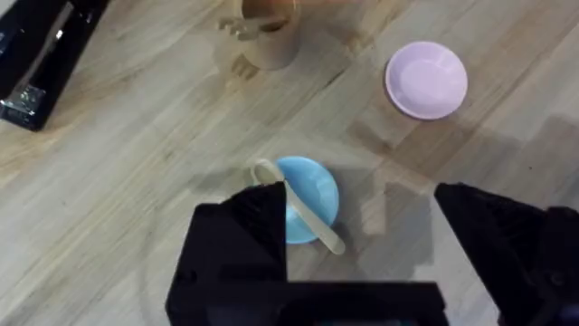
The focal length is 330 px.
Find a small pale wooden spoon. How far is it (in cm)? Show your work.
Location: (266, 172)
Edges: (254, 163), (345, 246)
Size in pixels = sqrt((345 - 254)^2 + (246 - 163)^2) = 123 px
Real size: about 10.6 cm
Depth = focal length * real size / size in pixels = 330 * 10.6 / 123 = 28.4 cm
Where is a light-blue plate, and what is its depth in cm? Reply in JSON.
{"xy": [310, 179], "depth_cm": 30.3}
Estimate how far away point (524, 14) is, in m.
0.345
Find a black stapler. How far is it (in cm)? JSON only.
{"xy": [47, 26], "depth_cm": 28.5}
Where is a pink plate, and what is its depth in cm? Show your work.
Location: (427, 80)
Edges: (385, 80), (467, 80)
Size in pixels = 467 - 385 = 82 px
Real size: about 7.9 cm
Depth = focal length * real size / size in pixels = 330 * 7.9 / 82 = 31.8 cm
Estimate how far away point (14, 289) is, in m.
0.286
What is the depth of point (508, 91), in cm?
33.1
